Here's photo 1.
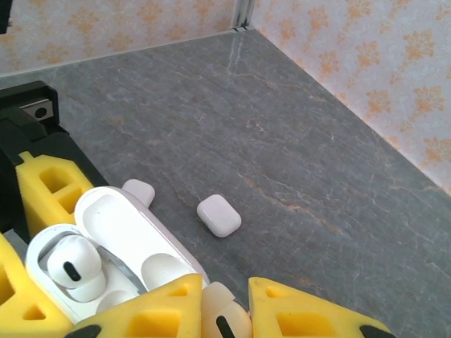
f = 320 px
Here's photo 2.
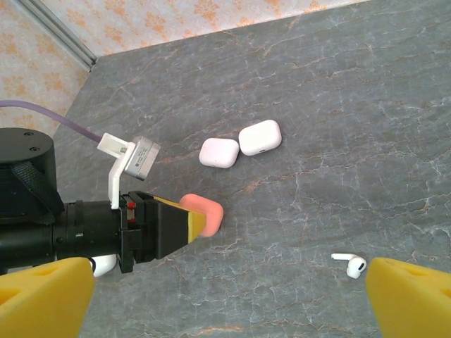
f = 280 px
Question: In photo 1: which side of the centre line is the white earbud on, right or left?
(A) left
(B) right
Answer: A

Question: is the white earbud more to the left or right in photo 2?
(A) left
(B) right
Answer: B

